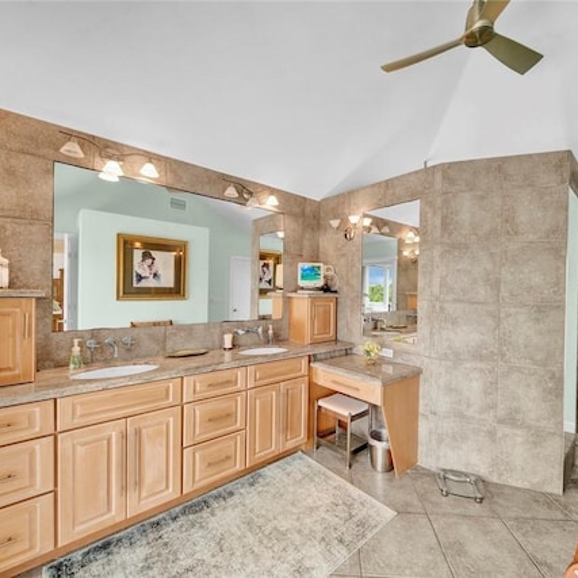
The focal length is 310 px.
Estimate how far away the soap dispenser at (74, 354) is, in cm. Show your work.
Endpoints: (75, 338), (75, 370)
Real size ≈ 21.2 cm
Apparent size = 370 - 338 = 32 px
Depth = focal length × real size / apparent size = 310 × 21.2 / 32 = 205.4 cm
